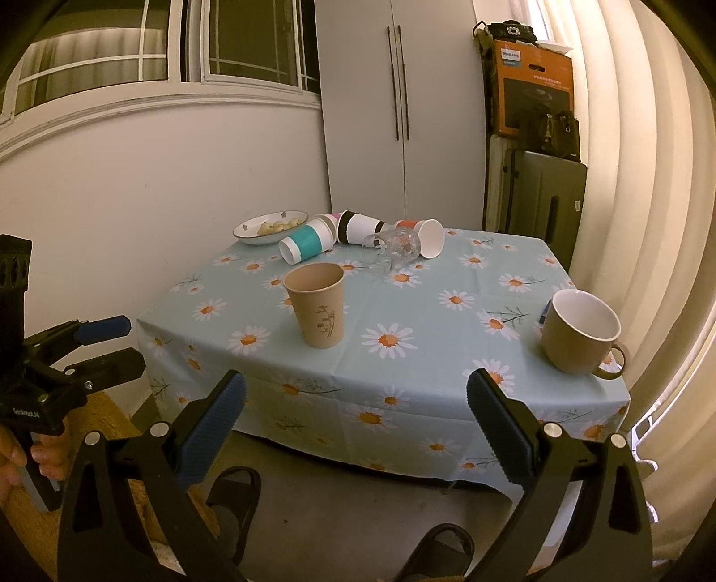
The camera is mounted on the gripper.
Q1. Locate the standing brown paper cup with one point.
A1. (316,310)

